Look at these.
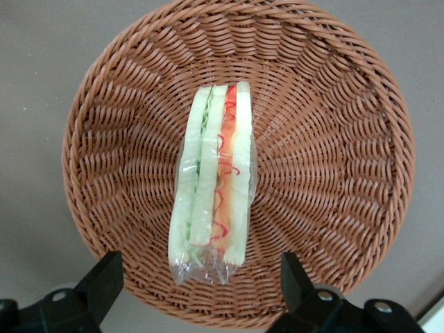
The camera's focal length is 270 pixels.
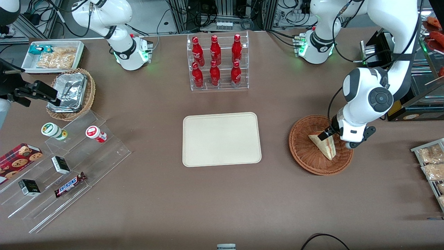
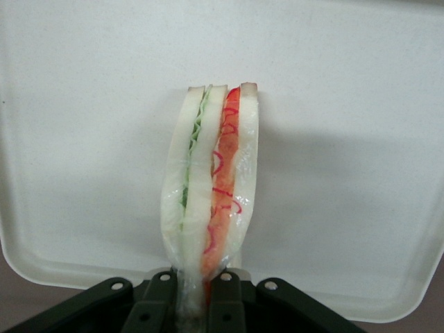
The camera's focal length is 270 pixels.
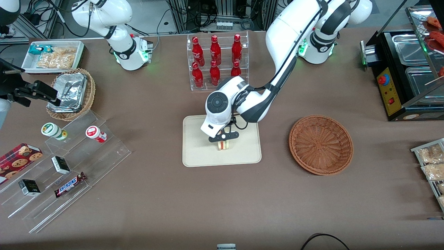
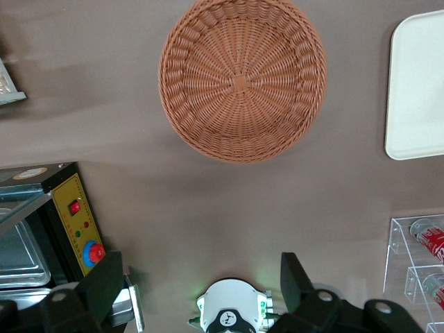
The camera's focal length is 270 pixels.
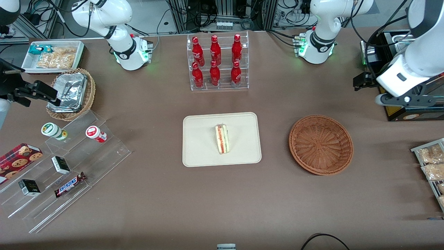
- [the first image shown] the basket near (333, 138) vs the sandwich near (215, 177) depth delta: 0.075 m
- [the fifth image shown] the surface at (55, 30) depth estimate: 0.502 m
